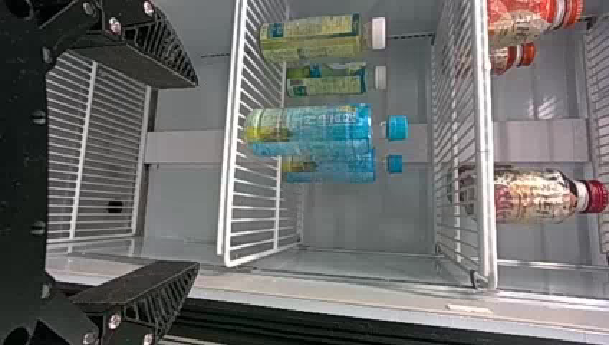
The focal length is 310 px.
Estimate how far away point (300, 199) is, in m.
0.70
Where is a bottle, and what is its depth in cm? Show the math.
Location: (332, 36)
Endpoints: (260, 43), (386, 32)
Apparent size = √((386 − 260)² + (43 − 32)²) = 126 px
Actual size ≈ 17.5 cm
Depth = focal length × actual size / apparent size = 310 × 17.5 / 126 = 43.1 cm
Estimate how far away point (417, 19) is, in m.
0.62
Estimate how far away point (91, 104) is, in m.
0.68
